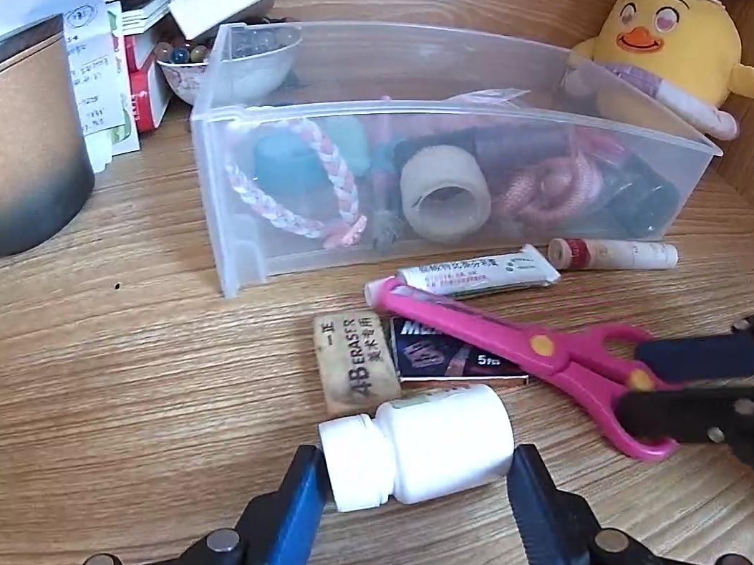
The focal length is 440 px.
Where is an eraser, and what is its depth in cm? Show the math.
Pixel: (355, 363)
Edges: (318, 368), (393, 354)
Span in the image = √((393 − 318)² + (368 − 354)²) = 76 px
Real span ≈ 2.5 cm
Depth = focal length × real span ÷ span in the image = 440 × 2.5 ÷ 76 = 14.5 cm
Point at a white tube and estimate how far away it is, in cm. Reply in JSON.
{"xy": [477, 273], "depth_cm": 17.4}
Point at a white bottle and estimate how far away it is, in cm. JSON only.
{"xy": [441, 449], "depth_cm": 10.8}
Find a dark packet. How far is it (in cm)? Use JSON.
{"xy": [448, 356], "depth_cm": 15.2}
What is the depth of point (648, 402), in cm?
13.5
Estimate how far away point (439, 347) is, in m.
0.154
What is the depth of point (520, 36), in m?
0.352
